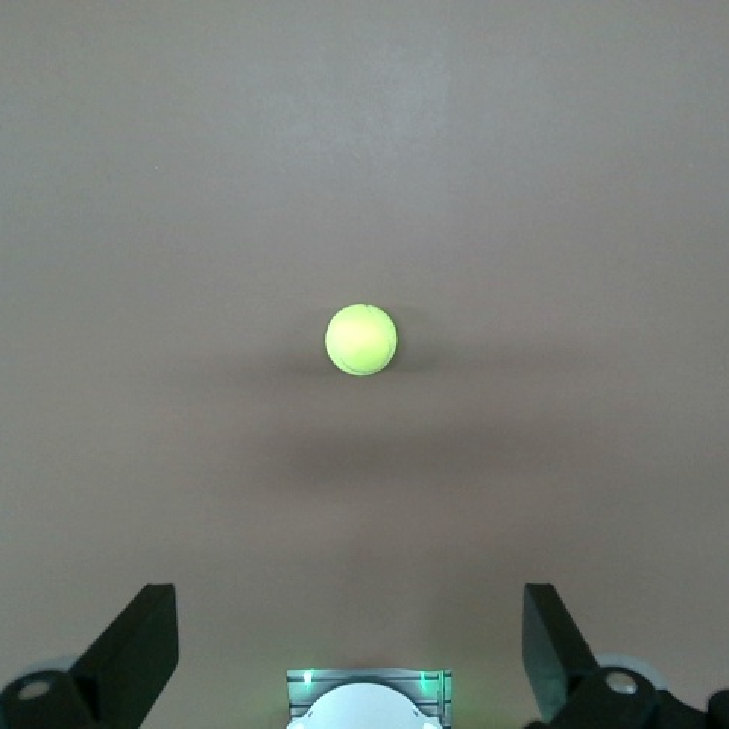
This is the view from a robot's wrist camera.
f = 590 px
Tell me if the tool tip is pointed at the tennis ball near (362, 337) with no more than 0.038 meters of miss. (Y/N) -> N
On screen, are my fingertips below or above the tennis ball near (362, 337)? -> below
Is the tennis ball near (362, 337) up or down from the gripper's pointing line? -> up
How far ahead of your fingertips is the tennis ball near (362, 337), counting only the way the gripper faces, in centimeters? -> 36.6 centimeters
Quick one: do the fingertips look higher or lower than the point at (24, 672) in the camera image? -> higher
